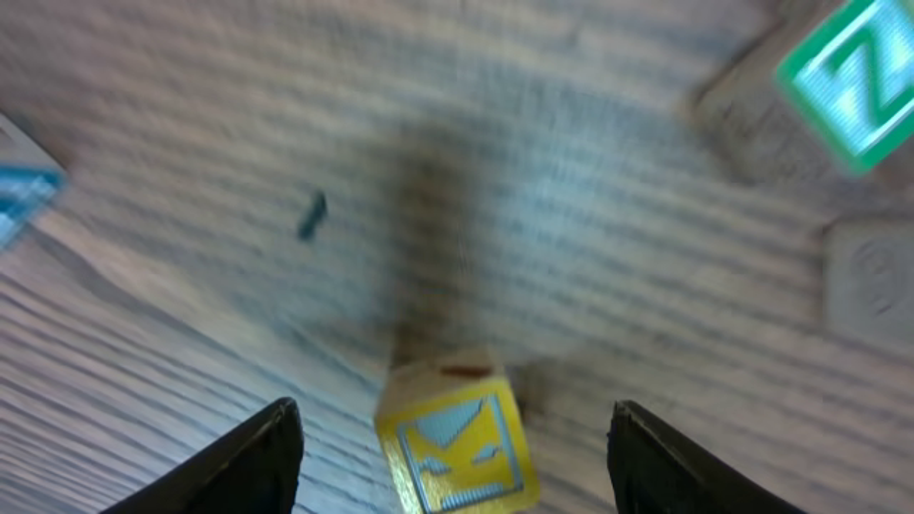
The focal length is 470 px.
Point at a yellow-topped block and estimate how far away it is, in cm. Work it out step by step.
Location: (449, 427)
Opposite edges: (387, 459), (520, 422)
Apparent size = sqrt((520 - 387)^2 + (459 - 422)^2) = 138 px
Real size ≈ 2.9 cm
Depth = focal length * real size / apparent size = 470 * 2.9 / 138 = 9.9 cm
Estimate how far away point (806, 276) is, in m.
0.128
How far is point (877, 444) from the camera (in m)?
0.132
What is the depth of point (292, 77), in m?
0.121
